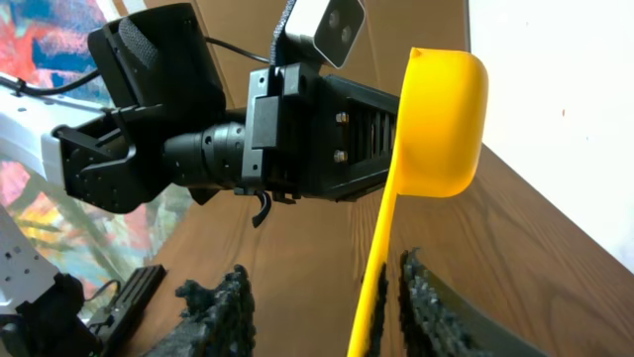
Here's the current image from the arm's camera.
**Along the tool's pointing axis, how far past the tip is the yellow scoop at x=446, y=84? Measure in centimetres.**
~4.8 centimetres

**Homework: given the wrist camera view, must the robot's hand move up or down to point directly at the yellow scoop at x=446, y=84?**
Up

**What is the lateral distance, with direction, from the gripper tips to the yellow scoop at x=446, y=84? Measure in centimetres.**
Right 4.8 centimetres

